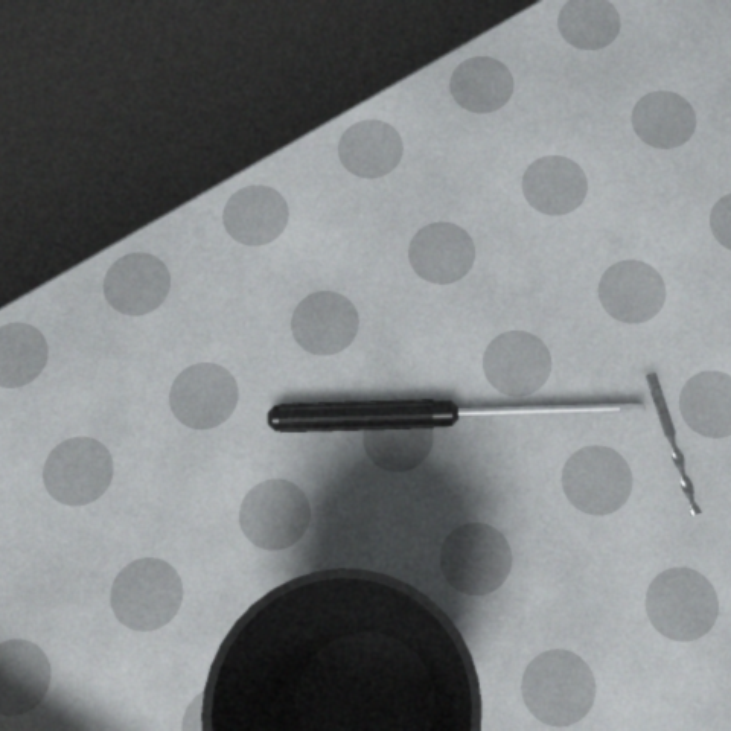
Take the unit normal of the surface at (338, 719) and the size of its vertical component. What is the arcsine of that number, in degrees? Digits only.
90
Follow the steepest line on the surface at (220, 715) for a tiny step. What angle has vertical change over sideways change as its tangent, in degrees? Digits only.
82
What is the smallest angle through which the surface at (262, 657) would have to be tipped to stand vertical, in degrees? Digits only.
8
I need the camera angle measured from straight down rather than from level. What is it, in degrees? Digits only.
16
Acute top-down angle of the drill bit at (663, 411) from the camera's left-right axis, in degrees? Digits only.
76
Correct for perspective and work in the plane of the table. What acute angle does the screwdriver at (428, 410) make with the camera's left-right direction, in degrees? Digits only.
0
